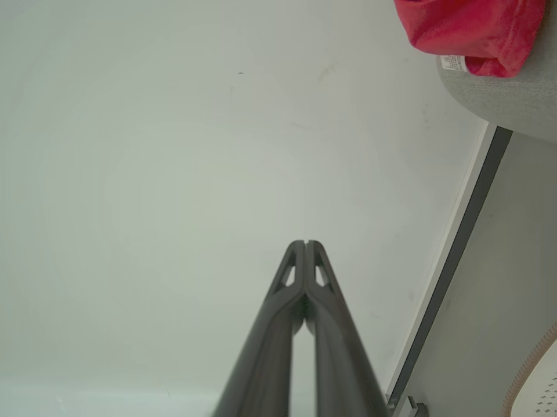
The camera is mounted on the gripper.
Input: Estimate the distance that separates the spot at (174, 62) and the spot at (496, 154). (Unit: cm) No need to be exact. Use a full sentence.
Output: Measured point to point, the spot at (174, 62) and the spot at (496, 154) are 70 centimeters apart.
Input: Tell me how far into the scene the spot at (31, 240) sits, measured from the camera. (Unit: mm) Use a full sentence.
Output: The camera is separated from the spot at (31, 240) by 736 millimeters.
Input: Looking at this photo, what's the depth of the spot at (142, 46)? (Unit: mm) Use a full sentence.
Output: Seen from the camera, the spot at (142, 46) lies at a depth of 558 millimeters.
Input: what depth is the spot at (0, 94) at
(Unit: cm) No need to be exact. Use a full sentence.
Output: Measured from the camera, the spot at (0, 94) is 60 centimeters away.
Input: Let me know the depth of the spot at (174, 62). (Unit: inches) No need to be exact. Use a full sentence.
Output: Measured from the camera, the spot at (174, 62) is 22 inches away.
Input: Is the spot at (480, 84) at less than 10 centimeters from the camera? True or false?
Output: false
